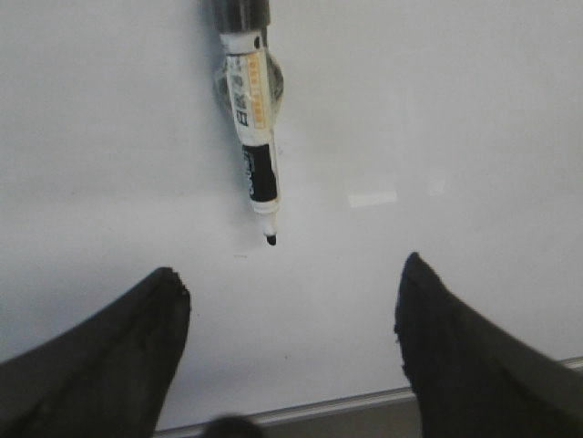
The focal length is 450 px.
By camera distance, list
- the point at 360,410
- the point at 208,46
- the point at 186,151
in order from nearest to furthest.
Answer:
the point at 208,46, the point at 186,151, the point at 360,410

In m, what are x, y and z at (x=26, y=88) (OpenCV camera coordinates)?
(-0.114, -0.047, 0.193)

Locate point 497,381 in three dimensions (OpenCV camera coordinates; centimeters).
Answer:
(3.2, 2.8, 7.0)

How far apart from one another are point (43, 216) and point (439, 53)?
21.0 cm

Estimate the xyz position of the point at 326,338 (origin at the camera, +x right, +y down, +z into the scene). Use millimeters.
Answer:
(24, 97, 311)

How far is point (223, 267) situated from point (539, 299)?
225 mm

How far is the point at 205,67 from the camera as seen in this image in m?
0.20

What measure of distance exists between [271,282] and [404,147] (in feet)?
0.37

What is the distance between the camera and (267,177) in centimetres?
20.1

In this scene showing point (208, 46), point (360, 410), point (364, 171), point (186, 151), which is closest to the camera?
point (208, 46)

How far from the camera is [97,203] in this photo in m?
0.23

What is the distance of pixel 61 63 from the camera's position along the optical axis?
0.19m

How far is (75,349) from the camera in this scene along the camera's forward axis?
0.252ft

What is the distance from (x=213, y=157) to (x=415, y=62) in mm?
107

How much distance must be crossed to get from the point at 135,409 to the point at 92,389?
0.059ft

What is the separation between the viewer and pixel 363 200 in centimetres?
25.1

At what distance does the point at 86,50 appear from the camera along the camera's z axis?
7.42 inches

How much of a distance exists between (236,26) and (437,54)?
10.0cm

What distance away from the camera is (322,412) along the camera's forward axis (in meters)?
0.36

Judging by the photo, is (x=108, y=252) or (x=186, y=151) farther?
(x=108, y=252)

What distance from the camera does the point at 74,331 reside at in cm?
8.3

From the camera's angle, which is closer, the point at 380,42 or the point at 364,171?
the point at 380,42

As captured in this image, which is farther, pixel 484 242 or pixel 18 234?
pixel 484 242
